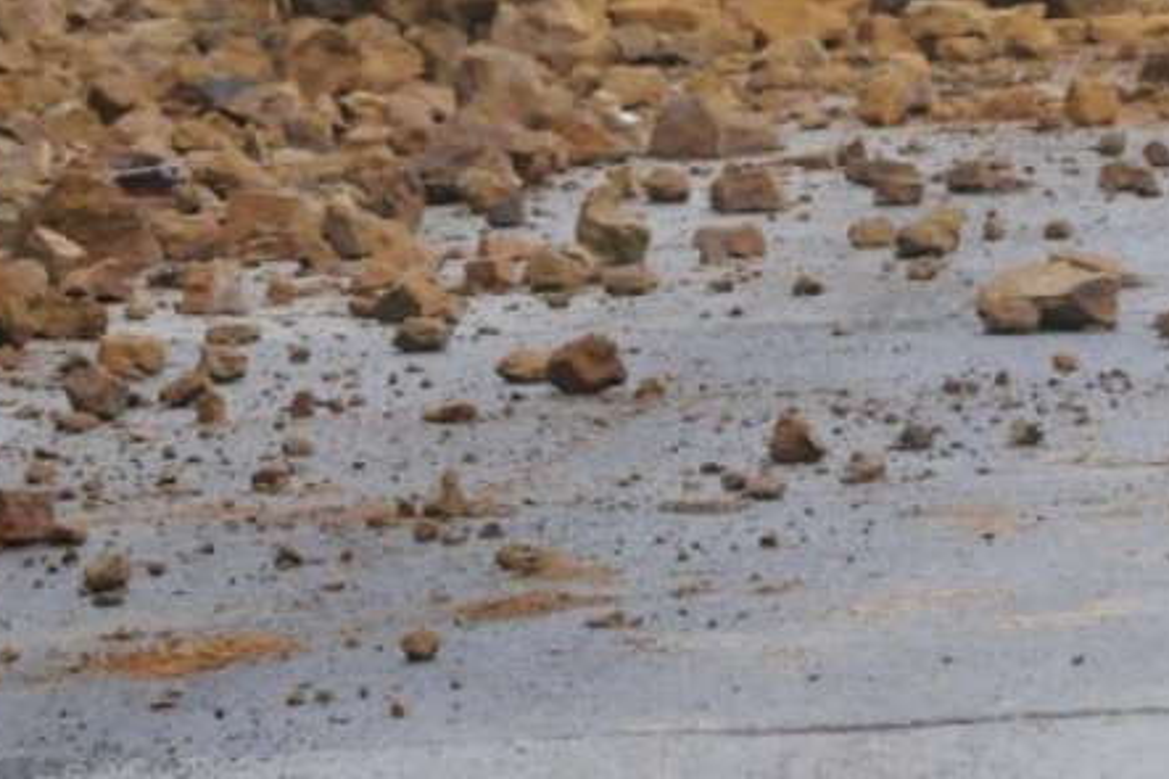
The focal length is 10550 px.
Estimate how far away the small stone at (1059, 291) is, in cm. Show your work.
Opposite edges: (977, 294), (1125, 286)
Actual size: about 20.6 cm
Apparent size = sqrt((1125 - 977)^2 + (294 - 286)^2) = 148 px
Depth = focal length * actual size / apparent size = 10550 * 20.6 / 148 = 1468.4 cm
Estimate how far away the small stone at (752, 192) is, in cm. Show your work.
Opposite edges: (709, 193), (785, 193)
Actual size: about 12.3 cm
Apparent size = 785 - 709 = 76 px
Depth = focal length * actual size / apparent size = 10550 * 12.3 / 76 = 1707.4 cm
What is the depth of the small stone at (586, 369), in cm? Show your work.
Opposite edges: (545, 370), (628, 370)
Actual size: about 11.0 cm
Apparent size = 628 - 545 = 83 px
Depth = focal length * actual size / apparent size = 10550 * 11.0 / 83 = 1398.2 cm
